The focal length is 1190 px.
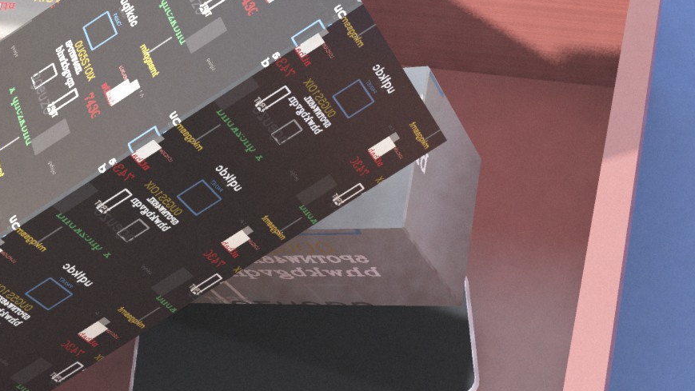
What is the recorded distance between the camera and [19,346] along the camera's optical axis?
34.9 centimetres

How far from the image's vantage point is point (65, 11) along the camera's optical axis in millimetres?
352

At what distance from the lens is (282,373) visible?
1.677 ft

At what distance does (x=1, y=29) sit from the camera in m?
0.45

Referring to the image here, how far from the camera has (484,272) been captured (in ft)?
1.80

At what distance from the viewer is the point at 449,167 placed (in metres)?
0.47

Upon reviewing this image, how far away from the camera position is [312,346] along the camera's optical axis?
20.44 inches

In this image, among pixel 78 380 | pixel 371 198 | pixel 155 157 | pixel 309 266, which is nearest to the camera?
pixel 155 157

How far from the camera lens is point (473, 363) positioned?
0.51 metres

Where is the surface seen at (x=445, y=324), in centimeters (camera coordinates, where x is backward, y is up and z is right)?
(-52.1, -5.7, 4.3)

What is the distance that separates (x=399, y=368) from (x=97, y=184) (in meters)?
0.23

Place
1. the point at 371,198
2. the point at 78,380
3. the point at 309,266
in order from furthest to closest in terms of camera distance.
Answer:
the point at 78,380
the point at 309,266
the point at 371,198

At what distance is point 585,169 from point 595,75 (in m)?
0.06

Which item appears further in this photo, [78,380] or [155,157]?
[78,380]

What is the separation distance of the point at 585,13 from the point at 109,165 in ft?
1.14

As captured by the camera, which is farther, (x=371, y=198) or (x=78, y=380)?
(x=78, y=380)

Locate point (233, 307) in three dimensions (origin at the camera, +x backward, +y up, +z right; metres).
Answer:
(-0.538, -0.051, -0.052)

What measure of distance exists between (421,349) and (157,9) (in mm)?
230

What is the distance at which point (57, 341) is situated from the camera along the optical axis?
353 millimetres

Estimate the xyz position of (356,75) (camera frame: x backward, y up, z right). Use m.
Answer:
(-0.323, 0.033, 0.002)

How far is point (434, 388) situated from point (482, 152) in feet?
0.49

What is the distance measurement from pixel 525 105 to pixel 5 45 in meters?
0.33
